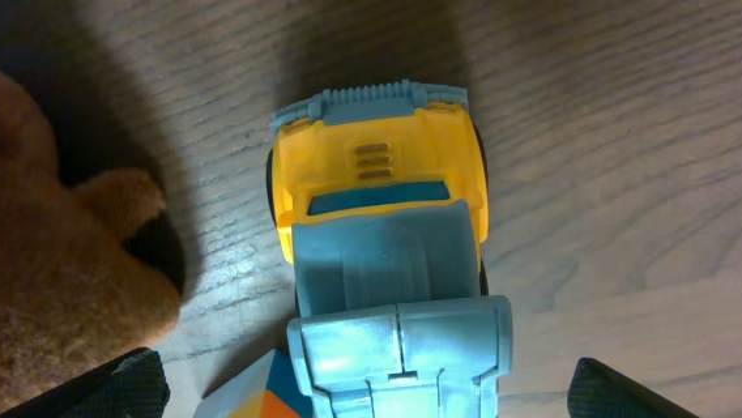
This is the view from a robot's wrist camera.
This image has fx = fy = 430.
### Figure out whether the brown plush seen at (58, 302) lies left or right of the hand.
Confirmed: left.

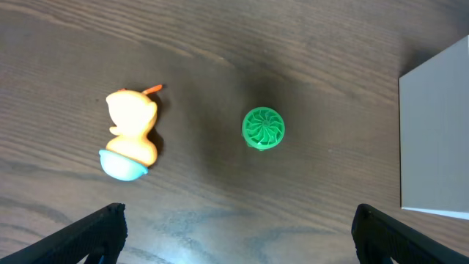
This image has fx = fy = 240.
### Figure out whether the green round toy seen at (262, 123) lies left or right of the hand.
Confirmed: right.

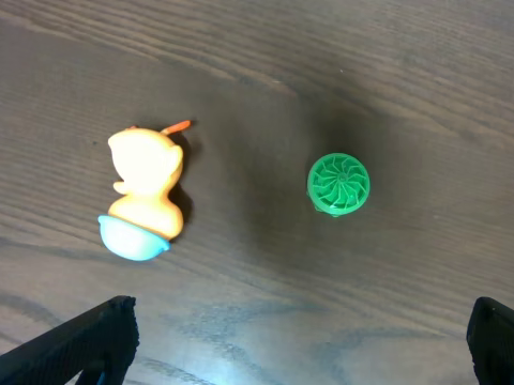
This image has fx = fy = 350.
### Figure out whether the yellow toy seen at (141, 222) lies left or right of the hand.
Confirmed: left.

